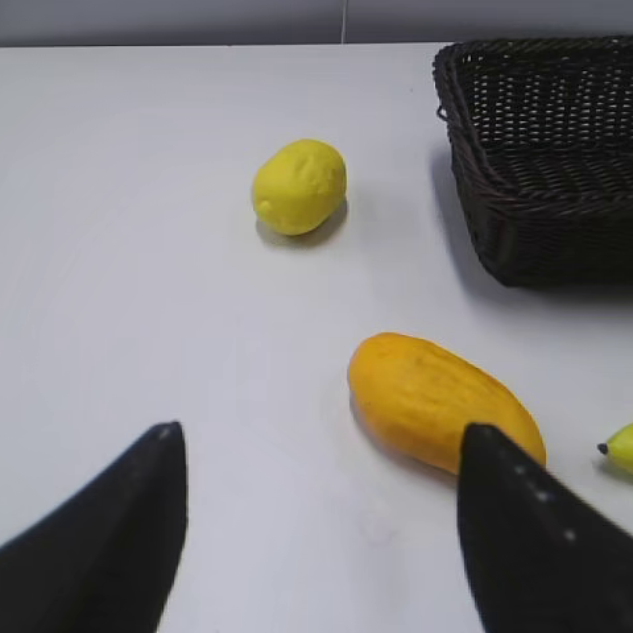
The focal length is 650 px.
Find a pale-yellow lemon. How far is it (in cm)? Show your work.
Pixel: (298, 185)
Edges: (260, 222), (341, 154)
Size in pixels = sqrt((341 - 260)^2 + (222 - 154)^2) = 106 px
True size ≈ 7.6 cm
Distance from the camera = focal length * true size / size in pixels = 650 * 7.6 / 106 = 46.6 cm
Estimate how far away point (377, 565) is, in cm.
32.7
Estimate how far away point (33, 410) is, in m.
0.383
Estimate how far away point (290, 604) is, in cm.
31.4
